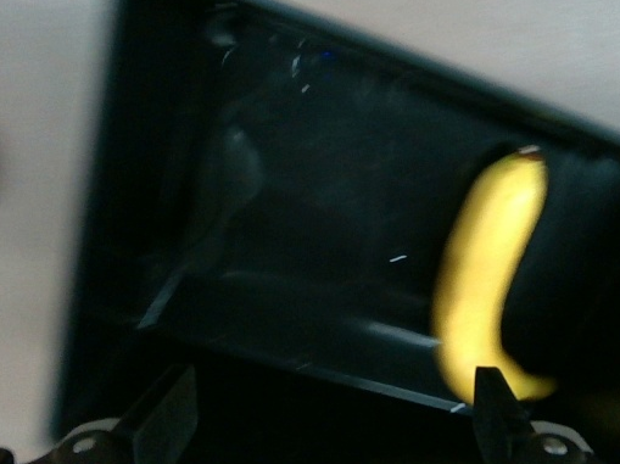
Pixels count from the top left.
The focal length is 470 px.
(1) Robot self-check: advance 20cm in gripper direction; still short of the banana @ (500, 213)? Return a boolean.
Solution: false
(2) Sideways adjustment for the banana @ (500, 213)? Answer in cm. Answer in a sentence.
Solution: I need to move sideways to line up with the banana @ (500, 213), and the move is 8.7cm to the right.
